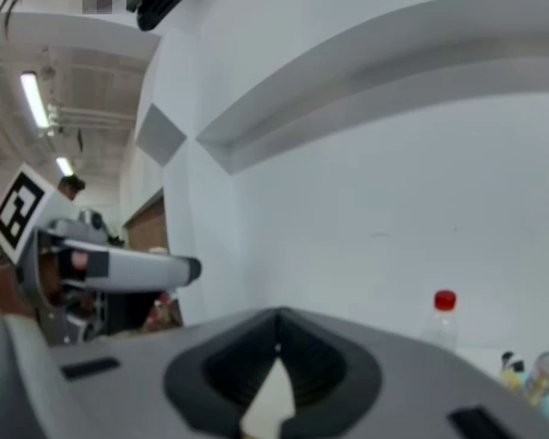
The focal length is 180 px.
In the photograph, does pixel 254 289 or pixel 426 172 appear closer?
pixel 426 172

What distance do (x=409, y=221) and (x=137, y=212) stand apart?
9.040 ft

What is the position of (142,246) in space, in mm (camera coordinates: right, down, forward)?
(-2071, 420, 2460)

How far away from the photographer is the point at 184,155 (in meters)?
0.656

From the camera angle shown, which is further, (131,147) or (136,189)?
(131,147)

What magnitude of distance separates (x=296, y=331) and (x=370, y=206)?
0.399 metres

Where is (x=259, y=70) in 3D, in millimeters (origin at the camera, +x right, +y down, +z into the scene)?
(-39, -381, 386)

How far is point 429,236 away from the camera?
1.057 feet

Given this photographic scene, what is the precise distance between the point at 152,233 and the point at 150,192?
84.9 cm

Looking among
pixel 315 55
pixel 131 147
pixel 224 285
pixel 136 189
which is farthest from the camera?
pixel 131 147

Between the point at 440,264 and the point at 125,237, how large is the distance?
18.134 feet

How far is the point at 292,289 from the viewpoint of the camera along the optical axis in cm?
58.2

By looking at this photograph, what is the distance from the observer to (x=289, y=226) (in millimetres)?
571

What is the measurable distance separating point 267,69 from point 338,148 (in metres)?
0.268

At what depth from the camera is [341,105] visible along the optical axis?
41.5 centimetres

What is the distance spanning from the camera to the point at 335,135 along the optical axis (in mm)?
440

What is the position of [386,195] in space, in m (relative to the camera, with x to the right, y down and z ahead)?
(0.259, -0.057, 0.378)

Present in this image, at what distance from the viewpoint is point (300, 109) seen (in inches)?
19.58

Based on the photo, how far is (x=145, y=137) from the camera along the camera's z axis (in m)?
0.696

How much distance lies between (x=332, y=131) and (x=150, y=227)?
7.369 ft

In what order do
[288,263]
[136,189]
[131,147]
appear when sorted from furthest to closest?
[131,147] > [136,189] > [288,263]

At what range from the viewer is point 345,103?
0.408 meters

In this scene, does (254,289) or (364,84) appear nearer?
(364,84)
